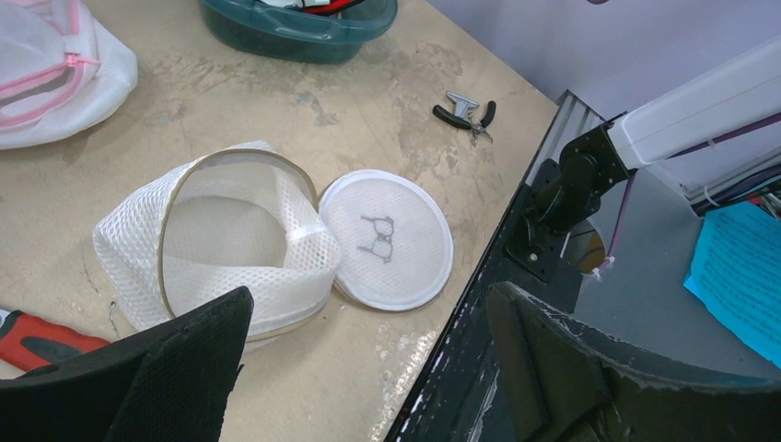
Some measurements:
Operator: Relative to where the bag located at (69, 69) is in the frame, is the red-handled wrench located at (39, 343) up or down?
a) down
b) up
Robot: a
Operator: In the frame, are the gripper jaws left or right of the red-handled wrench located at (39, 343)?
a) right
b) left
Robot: a
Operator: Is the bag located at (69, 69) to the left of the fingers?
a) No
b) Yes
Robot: b
